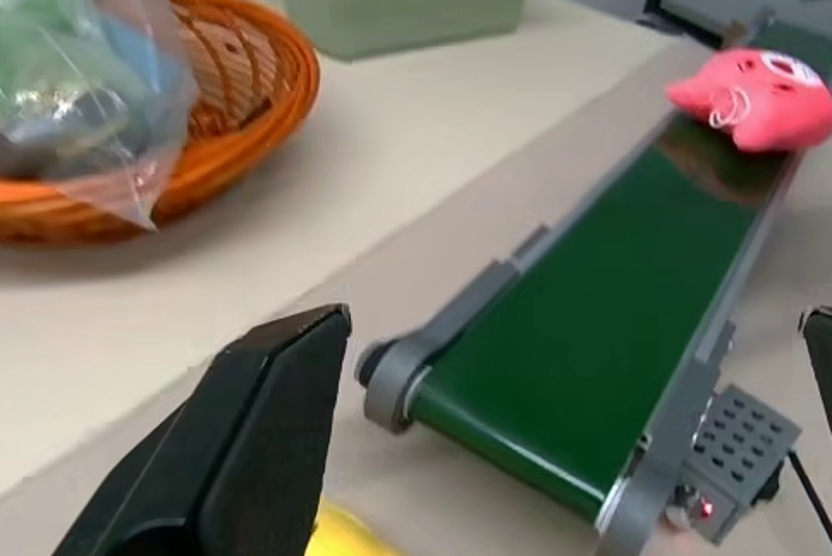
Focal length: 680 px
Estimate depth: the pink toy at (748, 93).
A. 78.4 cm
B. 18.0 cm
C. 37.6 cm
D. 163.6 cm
C
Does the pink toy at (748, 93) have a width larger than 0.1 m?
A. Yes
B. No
B
